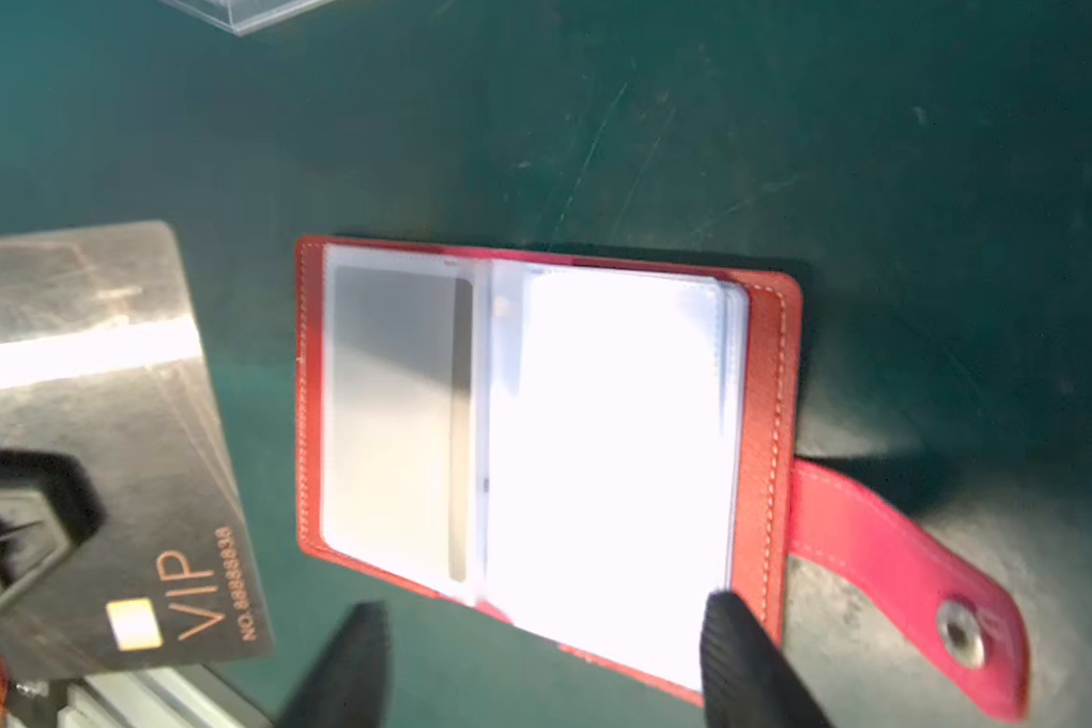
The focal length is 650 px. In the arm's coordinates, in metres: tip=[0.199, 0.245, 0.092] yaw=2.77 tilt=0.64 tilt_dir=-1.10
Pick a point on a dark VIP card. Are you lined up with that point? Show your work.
Dark VIP card: pixel (67, 372)
Spot straight below the gripper: (671, 490)
Offset right in the image ~ -0.088 m
Offset up in the image ~ 0.034 m
Image right, in the arm's axes = (cos(yaw), sin(yaw)) = (cos(2.77), sin(2.77)) = (-0.932, 0.363)
Image up, in the arm's axes = (-sin(yaw), cos(yaw)) = (-0.363, -0.932)
Move = offset right * image right + offset up * image up = -0.088 * (-0.932, 0.363) + 0.034 * (-0.363, -0.932) = (0.070, -0.064) m
Goal = tip + move = (0.199, 0.245) + (0.070, -0.064) = (0.269, 0.181) m
Length of the move = sqrt(0.070**2 + (-0.064)**2) = 0.095 m
Lined up (within 0.02 m)? 0.095 >= 0.02, so no
